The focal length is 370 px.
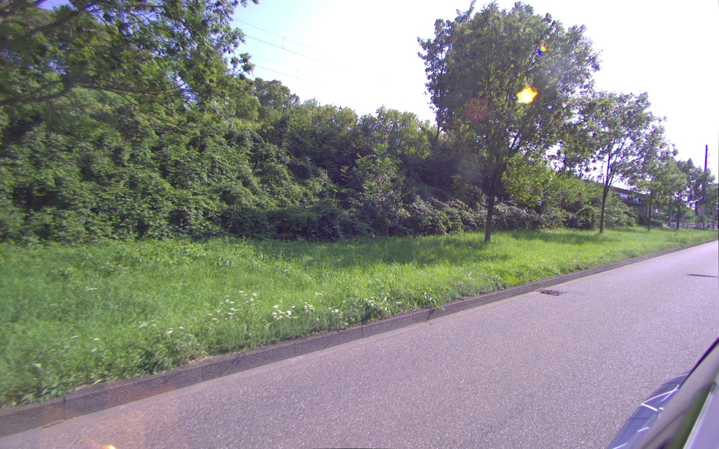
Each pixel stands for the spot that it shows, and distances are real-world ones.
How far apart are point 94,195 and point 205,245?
345 centimetres

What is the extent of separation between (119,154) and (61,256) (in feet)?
17.7

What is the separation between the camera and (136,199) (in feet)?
32.1

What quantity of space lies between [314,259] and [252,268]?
1448 millimetres

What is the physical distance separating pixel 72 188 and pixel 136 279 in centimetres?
498

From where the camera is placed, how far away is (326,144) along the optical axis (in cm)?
1898

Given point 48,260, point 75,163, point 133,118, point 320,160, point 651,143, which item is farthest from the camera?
point 651,143

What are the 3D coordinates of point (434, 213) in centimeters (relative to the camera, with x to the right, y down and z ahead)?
(364, -29, 1703)

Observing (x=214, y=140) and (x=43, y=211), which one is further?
(x=214, y=140)

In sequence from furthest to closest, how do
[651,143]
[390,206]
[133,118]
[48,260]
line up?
[651,143], [390,206], [133,118], [48,260]

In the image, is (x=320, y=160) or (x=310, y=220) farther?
(x=320, y=160)

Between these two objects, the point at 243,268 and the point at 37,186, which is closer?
the point at 243,268

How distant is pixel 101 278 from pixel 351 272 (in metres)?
4.25

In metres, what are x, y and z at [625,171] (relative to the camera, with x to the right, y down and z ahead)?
(17.04, -2.98, 23.39)

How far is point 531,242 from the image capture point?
52.4 feet

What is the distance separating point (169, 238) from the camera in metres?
8.83

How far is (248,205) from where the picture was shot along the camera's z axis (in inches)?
442

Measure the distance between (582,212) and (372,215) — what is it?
71.3 ft

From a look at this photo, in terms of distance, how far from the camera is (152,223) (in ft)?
29.9

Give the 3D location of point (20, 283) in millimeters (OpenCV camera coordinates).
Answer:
(-4825, 872, 5358)

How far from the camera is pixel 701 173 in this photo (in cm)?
4201

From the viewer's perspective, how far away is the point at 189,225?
993cm

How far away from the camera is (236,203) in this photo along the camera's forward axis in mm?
11566
